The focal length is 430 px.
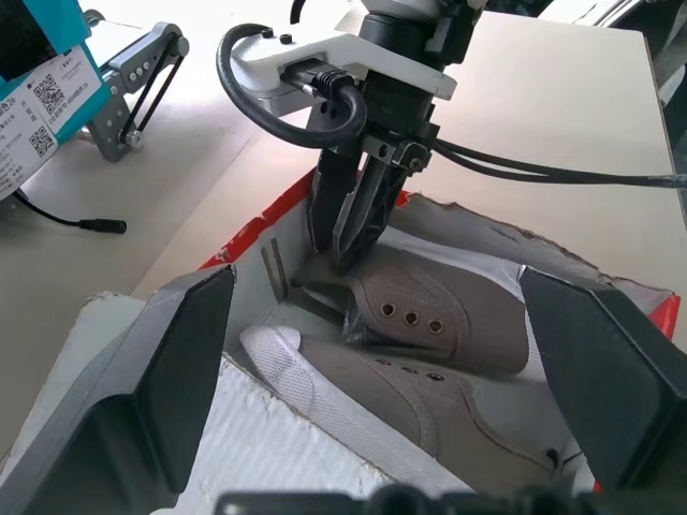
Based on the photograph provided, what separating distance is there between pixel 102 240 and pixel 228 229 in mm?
95

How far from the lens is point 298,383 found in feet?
0.578

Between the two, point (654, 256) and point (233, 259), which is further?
point (654, 256)

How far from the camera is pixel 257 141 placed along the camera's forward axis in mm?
393

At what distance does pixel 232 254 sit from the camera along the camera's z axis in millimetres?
214

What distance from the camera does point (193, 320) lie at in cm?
7.8

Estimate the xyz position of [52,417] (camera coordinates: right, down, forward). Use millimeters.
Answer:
(-40, 22, 57)

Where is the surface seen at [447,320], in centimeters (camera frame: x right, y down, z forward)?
(5.6, 3.4, 23.4)

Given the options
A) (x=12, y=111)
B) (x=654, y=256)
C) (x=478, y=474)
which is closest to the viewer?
(x=478, y=474)

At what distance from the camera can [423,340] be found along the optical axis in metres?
0.231

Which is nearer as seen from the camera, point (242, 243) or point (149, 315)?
point (149, 315)

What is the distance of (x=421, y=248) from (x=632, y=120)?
30.1 centimetres

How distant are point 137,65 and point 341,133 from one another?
0.931ft

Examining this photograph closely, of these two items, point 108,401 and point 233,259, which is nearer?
point 108,401

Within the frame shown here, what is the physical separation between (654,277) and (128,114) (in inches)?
17.10

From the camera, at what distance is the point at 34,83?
0.261m

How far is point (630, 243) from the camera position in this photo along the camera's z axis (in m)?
0.312

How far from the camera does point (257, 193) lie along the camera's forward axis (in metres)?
0.350

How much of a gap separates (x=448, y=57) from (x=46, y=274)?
0.988 feet

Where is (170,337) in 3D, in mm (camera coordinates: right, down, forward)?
(-28, 13, 68)

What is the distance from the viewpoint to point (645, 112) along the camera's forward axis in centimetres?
41.6

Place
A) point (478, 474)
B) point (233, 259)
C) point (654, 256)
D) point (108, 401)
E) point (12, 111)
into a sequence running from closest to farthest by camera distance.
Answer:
point (108, 401) → point (478, 474) → point (233, 259) → point (12, 111) → point (654, 256)
